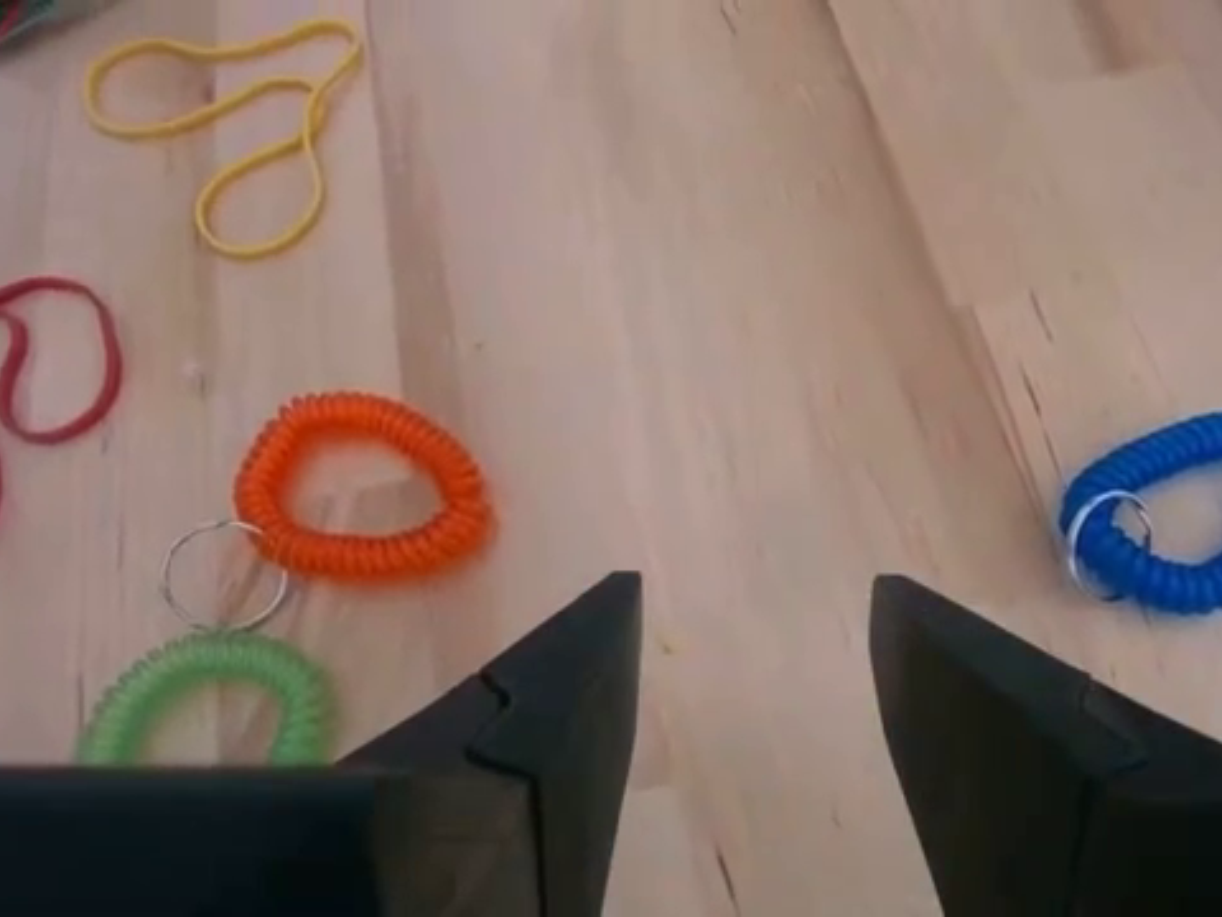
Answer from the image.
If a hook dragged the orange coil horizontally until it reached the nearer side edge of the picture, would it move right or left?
left

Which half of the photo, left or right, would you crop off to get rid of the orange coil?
left

